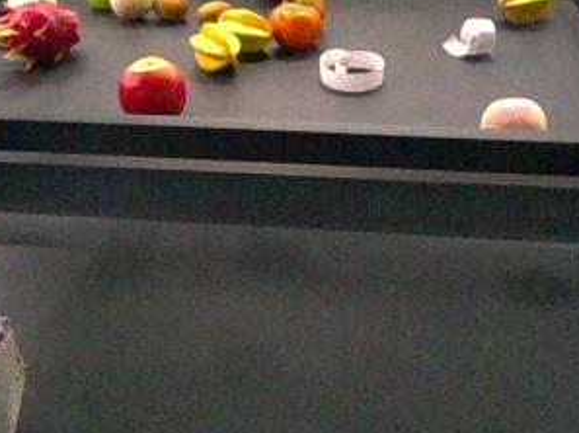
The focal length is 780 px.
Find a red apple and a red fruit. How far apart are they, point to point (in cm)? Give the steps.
Red apple: pixel (151, 84), depth: about 104.9 cm
Red fruit: pixel (38, 32), depth: about 121.2 cm
Difference in the image plane: about 22.3 cm
Depth difference = 121.2 - 104.9 = 16.3 cm
Distance = sqrt(difference in the image plane^2 + depth difference^2) = sqrt(22.3^2 + 16.3^2) = 27.6 cm
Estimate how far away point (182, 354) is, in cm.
69.5
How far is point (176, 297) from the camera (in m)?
0.760
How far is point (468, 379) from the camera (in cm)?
66.2
